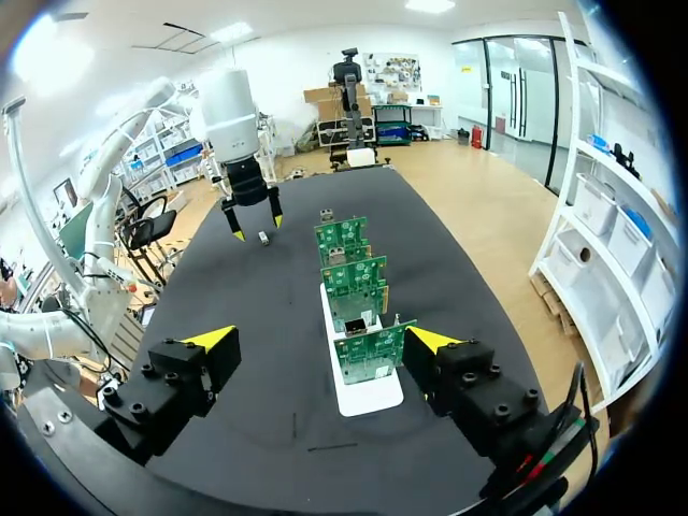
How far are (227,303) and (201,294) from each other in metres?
0.083

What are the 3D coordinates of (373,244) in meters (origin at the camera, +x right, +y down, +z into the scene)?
(0.088, -0.015, 0.464)

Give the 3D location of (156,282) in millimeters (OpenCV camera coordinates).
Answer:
(-1440, 252, 1463)

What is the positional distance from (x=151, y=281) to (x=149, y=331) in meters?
1.489

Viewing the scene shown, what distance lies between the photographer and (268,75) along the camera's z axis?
2.818 m

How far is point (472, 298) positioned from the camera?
0.316 meters

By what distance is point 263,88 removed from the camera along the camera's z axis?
2948 millimetres

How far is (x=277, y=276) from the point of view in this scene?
1.418 ft

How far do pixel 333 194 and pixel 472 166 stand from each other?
2.873m

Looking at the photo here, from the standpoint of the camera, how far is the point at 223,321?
0.361m

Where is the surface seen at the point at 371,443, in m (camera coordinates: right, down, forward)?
(0.046, 0.219, 0.188)

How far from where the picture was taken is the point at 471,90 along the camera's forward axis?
2855 millimetres

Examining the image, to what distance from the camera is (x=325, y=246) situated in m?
0.286

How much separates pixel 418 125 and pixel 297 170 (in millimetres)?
2587

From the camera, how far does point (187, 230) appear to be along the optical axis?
88.43 inches

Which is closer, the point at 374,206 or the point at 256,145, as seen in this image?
the point at 256,145

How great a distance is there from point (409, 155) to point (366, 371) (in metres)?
3.392

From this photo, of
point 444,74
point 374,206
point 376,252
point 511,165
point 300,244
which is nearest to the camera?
point 376,252

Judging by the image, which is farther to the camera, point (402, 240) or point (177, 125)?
point (177, 125)

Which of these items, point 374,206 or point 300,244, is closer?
point 300,244

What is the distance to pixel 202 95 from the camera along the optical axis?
286 mm

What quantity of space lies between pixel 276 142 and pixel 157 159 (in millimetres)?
2610

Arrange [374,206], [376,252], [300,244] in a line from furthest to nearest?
[374,206]
[300,244]
[376,252]
